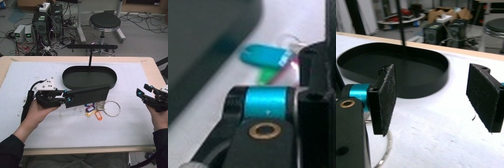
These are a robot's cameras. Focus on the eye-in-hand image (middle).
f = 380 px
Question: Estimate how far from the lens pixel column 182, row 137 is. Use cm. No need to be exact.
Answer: 26 cm.

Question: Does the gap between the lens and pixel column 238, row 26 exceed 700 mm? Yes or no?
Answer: No.

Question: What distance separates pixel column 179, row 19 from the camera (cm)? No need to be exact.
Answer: 36 cm.

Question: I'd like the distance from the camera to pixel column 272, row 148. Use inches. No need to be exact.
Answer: 3 in.

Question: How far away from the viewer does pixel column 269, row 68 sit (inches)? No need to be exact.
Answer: 12 in.

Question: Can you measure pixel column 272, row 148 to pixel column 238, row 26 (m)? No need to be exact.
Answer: 0.24 m.

